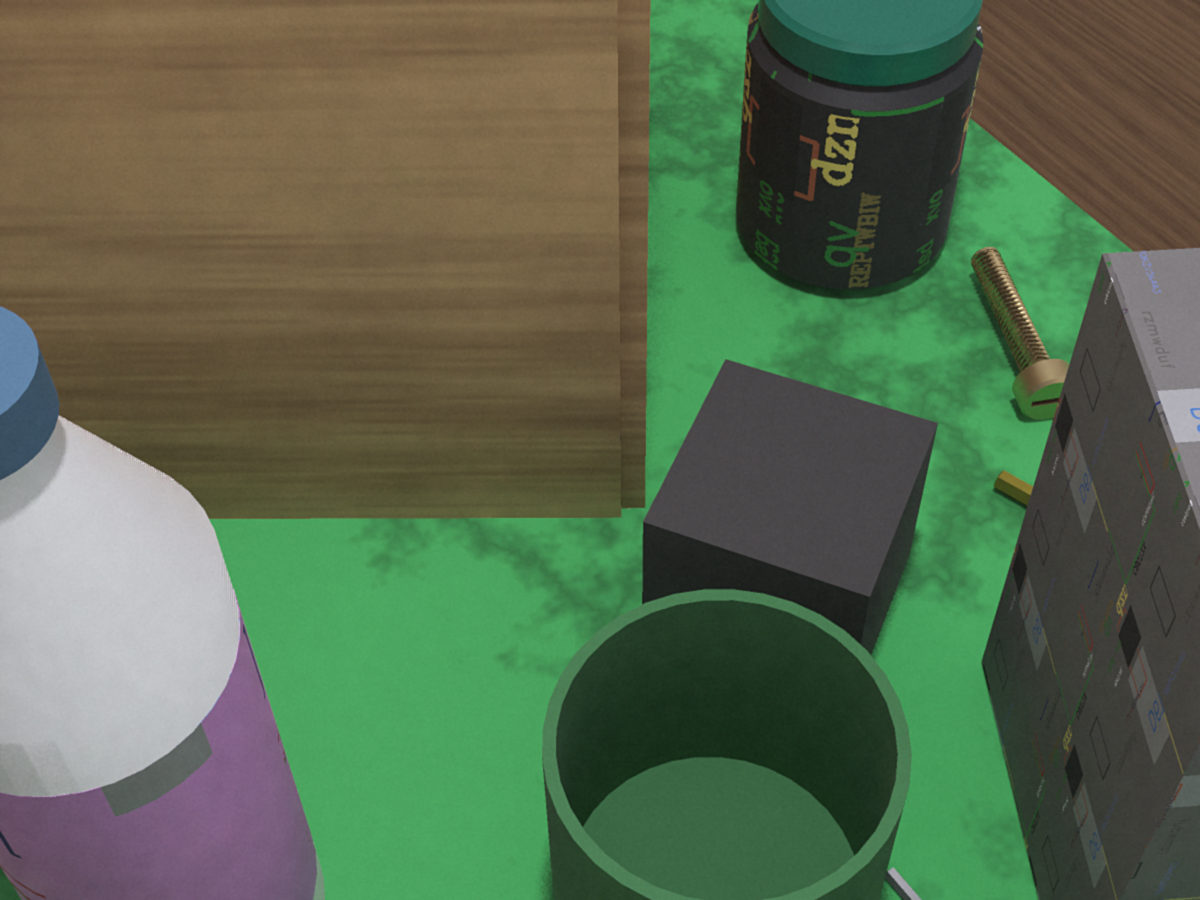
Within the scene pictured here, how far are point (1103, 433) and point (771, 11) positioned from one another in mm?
197

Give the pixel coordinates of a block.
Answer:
(790, 499)

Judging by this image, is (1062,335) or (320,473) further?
(1062,335)

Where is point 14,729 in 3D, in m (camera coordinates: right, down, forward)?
(-0.103, 0.049, 0.302)

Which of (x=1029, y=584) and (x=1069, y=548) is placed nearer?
(x=1069, y=548)

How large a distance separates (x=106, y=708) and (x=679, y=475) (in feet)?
0.589

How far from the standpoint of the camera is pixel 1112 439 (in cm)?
35.4

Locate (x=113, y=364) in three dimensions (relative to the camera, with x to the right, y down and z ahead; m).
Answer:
(-0.129, -0.023, 0.458)

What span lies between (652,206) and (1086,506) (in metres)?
0.255

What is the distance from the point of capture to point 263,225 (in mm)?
418

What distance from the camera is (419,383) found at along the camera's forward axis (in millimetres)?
463

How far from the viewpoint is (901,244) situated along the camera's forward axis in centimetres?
54.7

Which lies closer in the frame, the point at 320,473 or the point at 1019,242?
the point at 320,473

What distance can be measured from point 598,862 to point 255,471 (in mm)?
186

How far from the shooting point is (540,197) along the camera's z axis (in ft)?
1.346

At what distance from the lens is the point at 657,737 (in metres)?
0.441

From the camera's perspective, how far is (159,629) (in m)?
0.308

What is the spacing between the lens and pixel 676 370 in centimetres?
54.5
